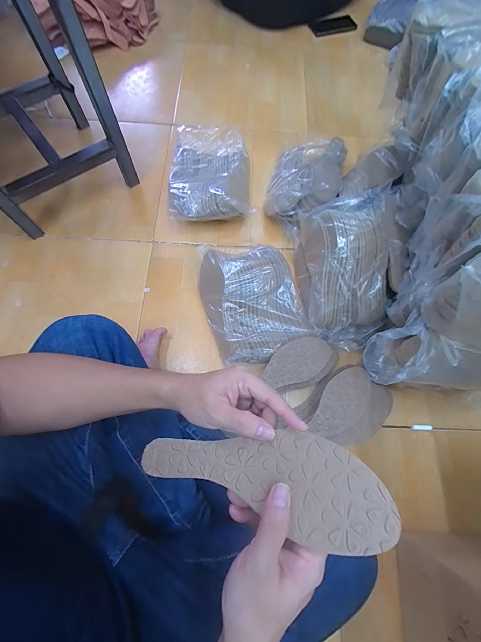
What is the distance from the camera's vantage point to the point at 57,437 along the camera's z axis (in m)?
0.355

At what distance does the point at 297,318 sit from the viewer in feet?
1.912

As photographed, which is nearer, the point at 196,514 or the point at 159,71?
the point at 196,514

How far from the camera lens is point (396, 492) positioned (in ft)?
1.698

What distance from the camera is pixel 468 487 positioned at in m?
0.523

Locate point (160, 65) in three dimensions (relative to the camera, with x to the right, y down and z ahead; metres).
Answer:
(-0.264, -0.840, 0.924)

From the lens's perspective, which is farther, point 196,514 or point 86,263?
point 86,263

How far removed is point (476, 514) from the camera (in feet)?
1.664

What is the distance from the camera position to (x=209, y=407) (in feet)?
0.871

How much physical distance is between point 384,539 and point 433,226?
400 millimetres

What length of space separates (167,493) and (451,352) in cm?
43.6

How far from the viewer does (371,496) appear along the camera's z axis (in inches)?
8.52

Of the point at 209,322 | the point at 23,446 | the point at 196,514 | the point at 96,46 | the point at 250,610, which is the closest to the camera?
the point at 250,610

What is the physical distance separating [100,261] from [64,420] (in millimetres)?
436

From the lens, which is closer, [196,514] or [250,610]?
[250,610]

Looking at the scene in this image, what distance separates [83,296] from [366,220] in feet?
2.006

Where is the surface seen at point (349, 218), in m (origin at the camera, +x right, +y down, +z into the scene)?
(0.207, -0.196, 0.534)

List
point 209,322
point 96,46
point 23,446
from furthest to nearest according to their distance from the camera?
1. point 96,46
2. point 209,322
3. point 23,446

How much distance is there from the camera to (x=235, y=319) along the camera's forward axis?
0.581 metres

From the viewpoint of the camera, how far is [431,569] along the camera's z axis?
39.8cm

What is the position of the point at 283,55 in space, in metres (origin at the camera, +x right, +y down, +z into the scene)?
(0.142, -0.887, 0.939)

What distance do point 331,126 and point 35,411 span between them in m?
1.017

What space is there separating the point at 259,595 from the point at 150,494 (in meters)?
0.252
